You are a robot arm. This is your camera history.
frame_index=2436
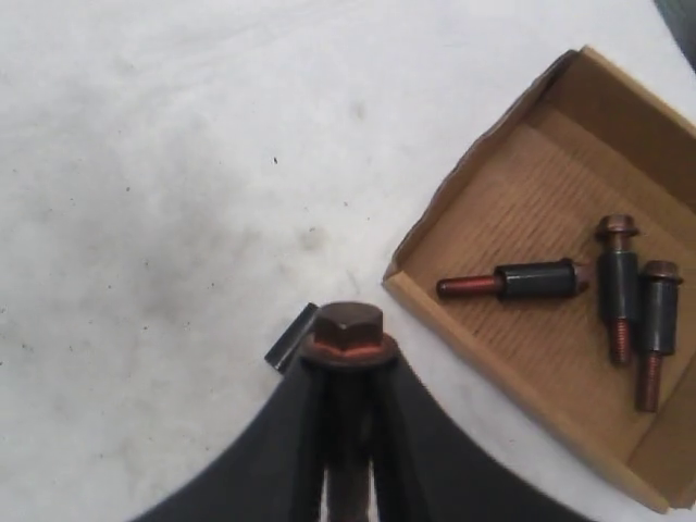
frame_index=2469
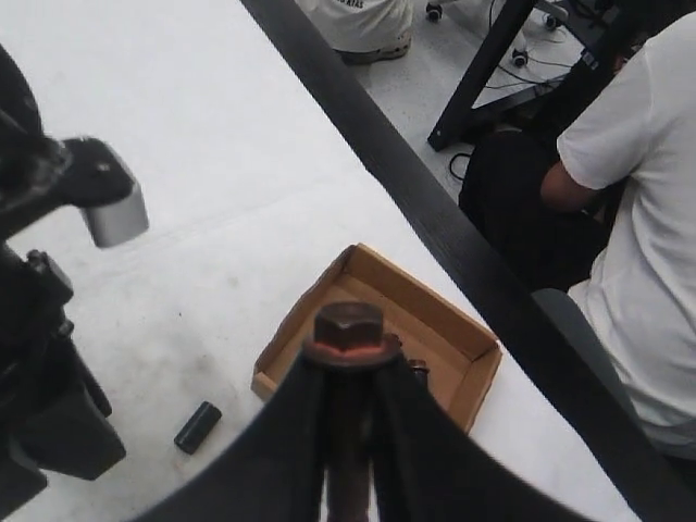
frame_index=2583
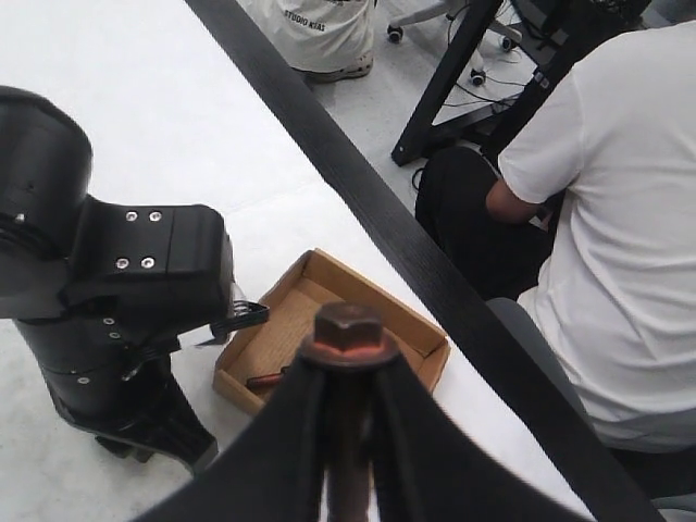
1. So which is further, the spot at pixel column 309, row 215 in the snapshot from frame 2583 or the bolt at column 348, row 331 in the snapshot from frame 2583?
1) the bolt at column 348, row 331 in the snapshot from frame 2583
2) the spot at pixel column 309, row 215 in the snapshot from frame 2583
2
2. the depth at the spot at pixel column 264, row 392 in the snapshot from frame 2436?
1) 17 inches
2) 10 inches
2
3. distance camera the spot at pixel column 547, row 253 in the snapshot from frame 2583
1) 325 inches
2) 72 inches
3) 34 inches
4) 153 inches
3
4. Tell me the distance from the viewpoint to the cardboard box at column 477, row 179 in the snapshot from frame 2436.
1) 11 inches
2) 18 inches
1
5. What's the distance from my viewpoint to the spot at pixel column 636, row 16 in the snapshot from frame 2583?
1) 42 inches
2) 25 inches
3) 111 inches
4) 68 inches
1
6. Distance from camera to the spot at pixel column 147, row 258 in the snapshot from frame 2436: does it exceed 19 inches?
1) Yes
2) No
2
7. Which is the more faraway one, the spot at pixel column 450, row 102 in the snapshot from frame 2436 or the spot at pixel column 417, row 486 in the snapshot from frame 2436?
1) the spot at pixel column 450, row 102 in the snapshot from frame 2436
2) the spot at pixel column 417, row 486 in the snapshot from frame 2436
1
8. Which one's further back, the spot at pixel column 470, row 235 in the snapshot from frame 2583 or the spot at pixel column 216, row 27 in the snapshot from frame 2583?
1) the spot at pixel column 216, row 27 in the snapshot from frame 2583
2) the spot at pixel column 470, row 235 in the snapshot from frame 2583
2
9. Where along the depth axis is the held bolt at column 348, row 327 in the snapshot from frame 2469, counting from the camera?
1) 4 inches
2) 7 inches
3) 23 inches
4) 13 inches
1
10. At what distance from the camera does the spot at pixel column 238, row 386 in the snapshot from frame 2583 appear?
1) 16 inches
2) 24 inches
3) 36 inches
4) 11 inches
1
